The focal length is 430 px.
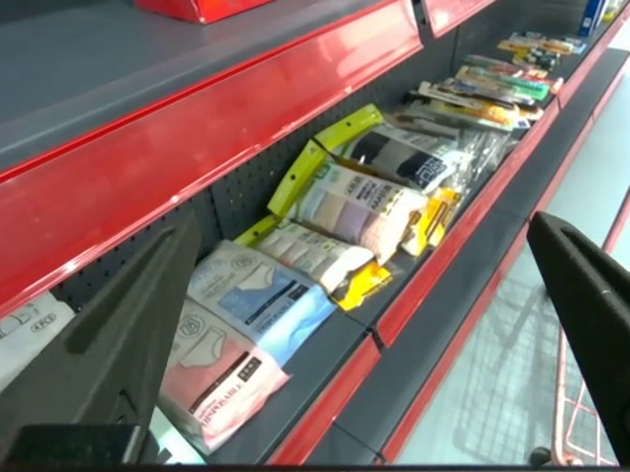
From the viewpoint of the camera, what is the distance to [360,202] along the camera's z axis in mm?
688

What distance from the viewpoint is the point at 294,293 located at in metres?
0.59

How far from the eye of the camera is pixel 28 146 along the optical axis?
0.16 m

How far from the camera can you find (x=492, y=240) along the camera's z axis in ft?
4.00

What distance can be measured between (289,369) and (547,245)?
47.6 centimetres

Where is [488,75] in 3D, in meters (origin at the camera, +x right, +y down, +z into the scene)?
(0.458, -0.423, 1.128)

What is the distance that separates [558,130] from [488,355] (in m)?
1.02

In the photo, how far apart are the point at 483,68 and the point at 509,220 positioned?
17.52 inches

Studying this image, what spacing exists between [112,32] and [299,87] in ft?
0.35

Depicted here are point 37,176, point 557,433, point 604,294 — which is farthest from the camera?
point 557,433

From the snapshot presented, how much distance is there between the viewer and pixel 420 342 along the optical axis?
1.00 m

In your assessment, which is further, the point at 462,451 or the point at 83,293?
the point at 462,451

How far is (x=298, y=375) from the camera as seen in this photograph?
0.54 metres

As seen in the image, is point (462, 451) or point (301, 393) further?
point (462, 451)

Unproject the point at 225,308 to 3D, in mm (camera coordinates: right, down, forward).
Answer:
(-118, 96, 575)

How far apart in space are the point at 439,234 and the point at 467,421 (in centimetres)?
54.6

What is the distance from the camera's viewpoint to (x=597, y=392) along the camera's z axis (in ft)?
0.30

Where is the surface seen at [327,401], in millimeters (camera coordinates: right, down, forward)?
(16, 208, 539)

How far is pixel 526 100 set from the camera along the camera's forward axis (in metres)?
1.04

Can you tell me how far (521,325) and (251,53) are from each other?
3.860 ft

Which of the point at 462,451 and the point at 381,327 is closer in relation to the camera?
the point at 381,327

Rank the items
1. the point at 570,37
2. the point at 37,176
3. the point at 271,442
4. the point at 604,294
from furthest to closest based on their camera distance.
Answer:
1. the point at 570,37
2. the point at 271,442
3. the point at 37,176
4. the point at 604,294

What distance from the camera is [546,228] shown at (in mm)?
116
